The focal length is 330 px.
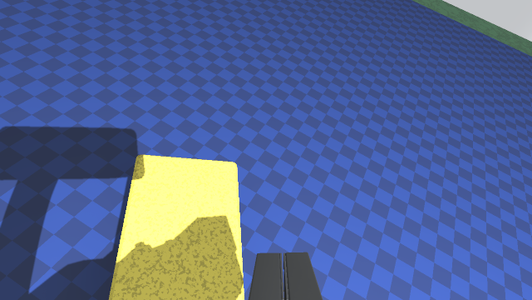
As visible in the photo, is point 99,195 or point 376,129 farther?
point 376,129

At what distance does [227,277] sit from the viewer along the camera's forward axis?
184mm

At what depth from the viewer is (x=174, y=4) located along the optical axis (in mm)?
425

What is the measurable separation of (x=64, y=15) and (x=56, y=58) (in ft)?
0.252

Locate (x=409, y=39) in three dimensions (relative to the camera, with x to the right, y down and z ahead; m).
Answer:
(0.238, -0.183, 0.546)

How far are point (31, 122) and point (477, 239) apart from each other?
390 millimetres

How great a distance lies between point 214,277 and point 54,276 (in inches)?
3.79

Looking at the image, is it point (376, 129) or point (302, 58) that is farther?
point (302, 58)

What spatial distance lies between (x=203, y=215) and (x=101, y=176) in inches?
3.62

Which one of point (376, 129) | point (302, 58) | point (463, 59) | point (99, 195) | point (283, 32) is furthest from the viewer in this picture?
point (463, 59)

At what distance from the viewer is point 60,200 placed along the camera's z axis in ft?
0.730

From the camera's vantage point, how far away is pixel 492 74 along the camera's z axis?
0.540m

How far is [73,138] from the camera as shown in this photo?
257 millimetres

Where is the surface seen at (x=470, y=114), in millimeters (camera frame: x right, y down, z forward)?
(272, -47, 437)

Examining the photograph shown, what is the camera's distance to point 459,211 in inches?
12.37

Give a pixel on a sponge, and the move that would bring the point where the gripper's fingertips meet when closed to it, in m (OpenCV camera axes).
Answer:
[180,233], offset (-0.056, 0.005, 0.078)

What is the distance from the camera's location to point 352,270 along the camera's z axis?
0.244 meters

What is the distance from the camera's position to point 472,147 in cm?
39.0
